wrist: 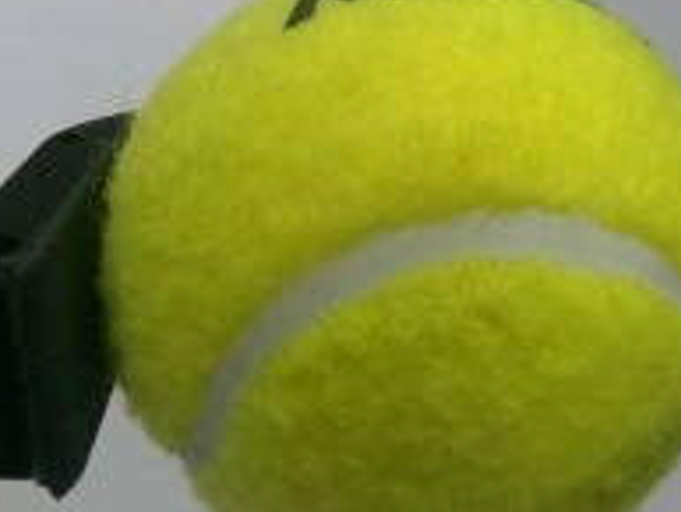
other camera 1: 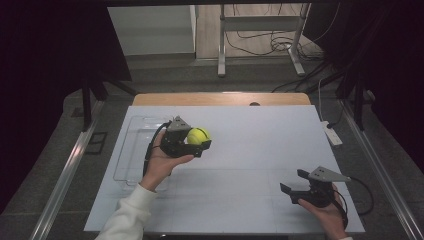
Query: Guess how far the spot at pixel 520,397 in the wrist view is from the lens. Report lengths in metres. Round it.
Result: 0.07 metres
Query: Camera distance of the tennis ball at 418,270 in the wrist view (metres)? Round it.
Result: 0.07 metres
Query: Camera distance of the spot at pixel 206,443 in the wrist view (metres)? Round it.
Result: 0.08 metres
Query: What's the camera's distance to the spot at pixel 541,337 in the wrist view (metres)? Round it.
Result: 0.07 metres
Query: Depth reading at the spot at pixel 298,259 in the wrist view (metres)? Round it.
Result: 0.07 metres
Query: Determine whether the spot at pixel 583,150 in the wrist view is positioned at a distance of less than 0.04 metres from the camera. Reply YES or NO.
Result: NO
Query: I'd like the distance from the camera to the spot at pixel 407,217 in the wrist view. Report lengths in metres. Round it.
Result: 0.07 metres
